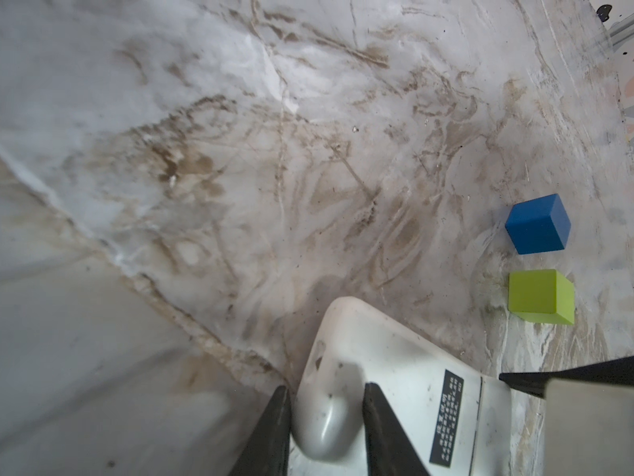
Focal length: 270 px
Input: Of the two upright gridlines in a rule-of-thirds overlay, which one, left or right, is closer to the green cube @ x=541, y=293?
Output: right
Input: For a grab at the centre of this view, which way would the grab be too far relative to the solid blue cube @ x=538, y=225, left or right?
Output: left
